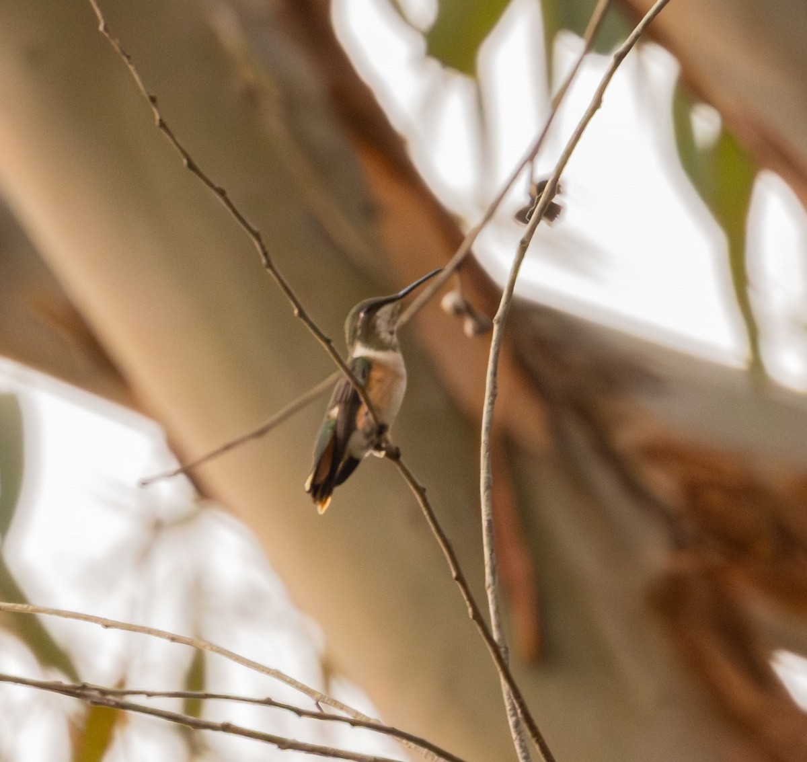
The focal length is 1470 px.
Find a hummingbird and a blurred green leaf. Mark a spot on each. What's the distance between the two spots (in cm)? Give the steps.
Hummingbird: at (346, 400), depth ≈ 39.6 cm
Blurred green leaf: at (723, 202), depth ≈ 56.0 cm
Gap across the image ≈ 15.5 cm
Depth gap = 56.0 - 39.6 = 16.4 cm
Distance = √(gap across the image² + depth gap²) = √(15.5² + 16.4²) = 22.6 cm
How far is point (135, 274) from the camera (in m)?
0.44
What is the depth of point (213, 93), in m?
0.45
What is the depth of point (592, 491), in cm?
44.8
